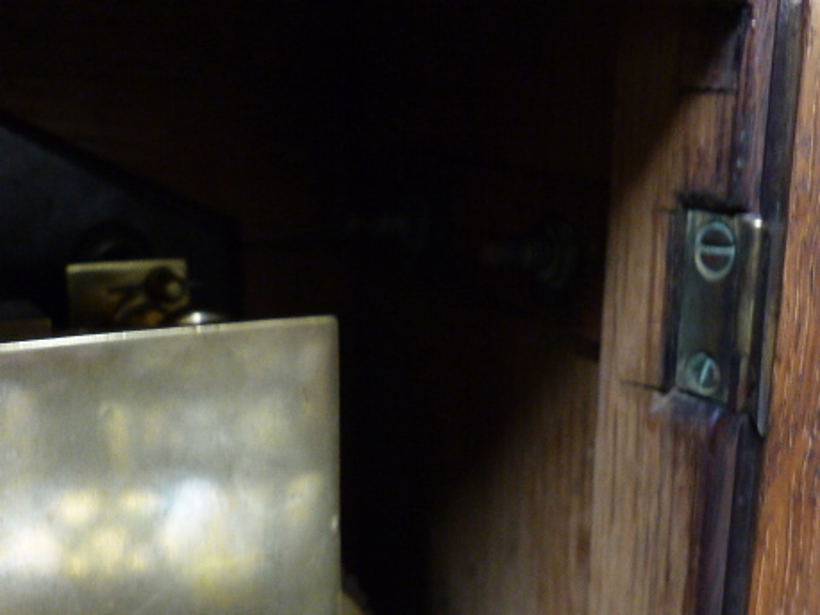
Question: Which has the larger distance to the camera, the point at (540, 374) or the brass hardware located at (717, 306)?
Answer: The point at (540, 374) lies farther out.

Question: Give me the depth of the point at (690, 360). (in centimeters)
Answer: Approximately 27.3 centimetres.

Question: Work out how far the point at (722, 75) is from the camera's viewpoint. (in centimeters)
Answer: 26.1 centimetres.

